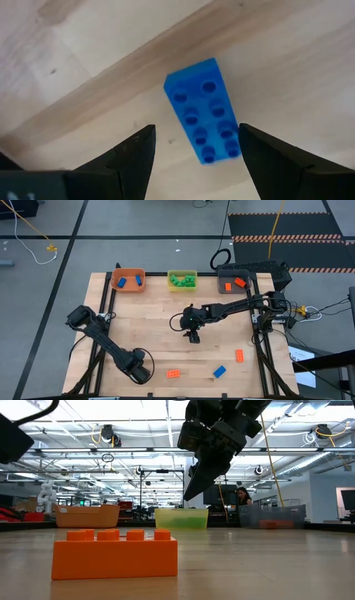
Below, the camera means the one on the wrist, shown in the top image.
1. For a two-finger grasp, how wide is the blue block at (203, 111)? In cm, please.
roughly 3.2 centimetres
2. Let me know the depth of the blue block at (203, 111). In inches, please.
Roughly 4.2 inches from the viewpoint.
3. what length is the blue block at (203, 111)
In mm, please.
I'd say 67 millimetres.
